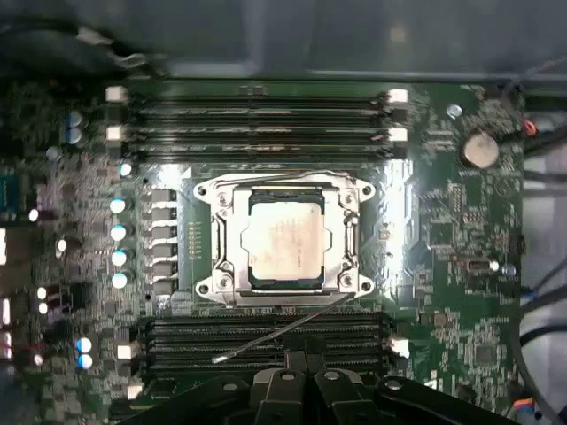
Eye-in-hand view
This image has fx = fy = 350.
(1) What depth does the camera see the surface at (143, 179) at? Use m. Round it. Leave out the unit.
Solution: 0.20
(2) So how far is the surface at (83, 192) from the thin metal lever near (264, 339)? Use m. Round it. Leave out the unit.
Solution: 0.13
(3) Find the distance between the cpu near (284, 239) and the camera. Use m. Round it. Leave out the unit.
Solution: 0.20
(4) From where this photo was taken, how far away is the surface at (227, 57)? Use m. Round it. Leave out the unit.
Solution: 0.18
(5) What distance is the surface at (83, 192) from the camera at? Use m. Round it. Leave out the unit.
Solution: 0.20
